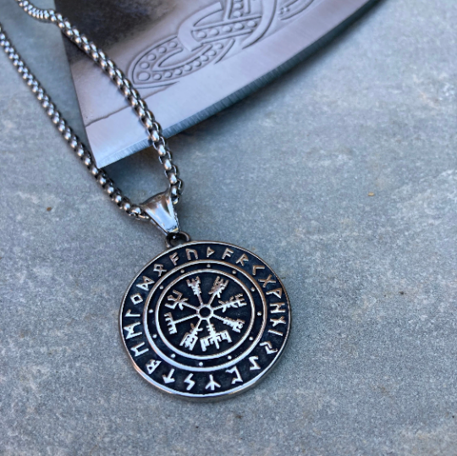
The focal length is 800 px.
The pendant bail seen at (162, 212) and pixel (264, 173) sit about 3 centimeters from each other.
Looking at pixel (264, 173) and the inner circle of pendant seen at (205, 314), the camera sits closer to the inner circle of pendant seen at (205, 314).
Measured in 3D, the distance from the circular pendant seen at (206, 320) to pixel (405, 14) is 12 centimeters.
